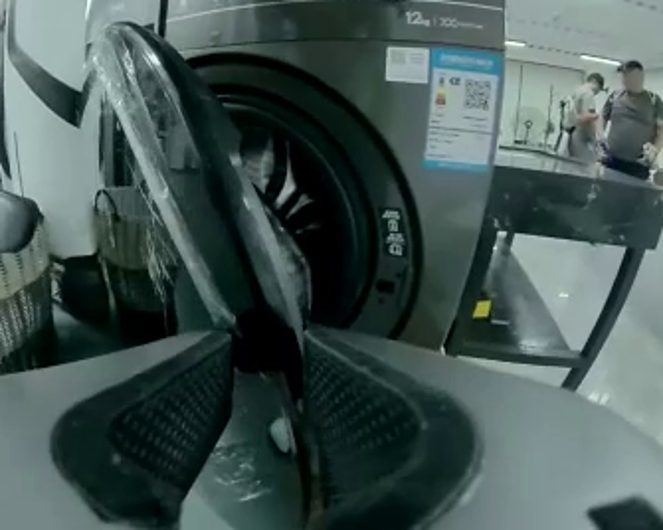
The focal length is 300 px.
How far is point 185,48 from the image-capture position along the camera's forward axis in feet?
0.851

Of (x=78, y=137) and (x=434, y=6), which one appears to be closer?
(x=434, y=6)

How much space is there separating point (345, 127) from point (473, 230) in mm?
166

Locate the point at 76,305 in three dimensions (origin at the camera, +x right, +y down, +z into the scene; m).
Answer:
(-0.740, 0.167, 0.715)

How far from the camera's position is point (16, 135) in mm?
463

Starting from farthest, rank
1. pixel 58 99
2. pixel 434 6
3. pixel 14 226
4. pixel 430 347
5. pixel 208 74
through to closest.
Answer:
pixel 58 99 > pixel 430 347 > pixel 208 74 > pixel 434 6 > pixel 14 226

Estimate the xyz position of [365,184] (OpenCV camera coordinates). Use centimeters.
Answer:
(3.6, -8.1, 30.5)

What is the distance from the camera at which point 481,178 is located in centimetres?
27.5

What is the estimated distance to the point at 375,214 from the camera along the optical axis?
1.045 ft

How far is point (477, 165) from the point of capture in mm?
269

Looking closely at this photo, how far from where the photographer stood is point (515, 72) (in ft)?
14.628

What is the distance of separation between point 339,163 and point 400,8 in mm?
164

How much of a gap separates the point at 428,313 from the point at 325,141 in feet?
0.729

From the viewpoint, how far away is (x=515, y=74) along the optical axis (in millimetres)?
4481

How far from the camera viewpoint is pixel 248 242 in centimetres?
10.5

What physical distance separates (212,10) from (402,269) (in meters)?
0.361

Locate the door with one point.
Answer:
(194,171)

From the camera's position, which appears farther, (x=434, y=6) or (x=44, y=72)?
(x=44, y=72)
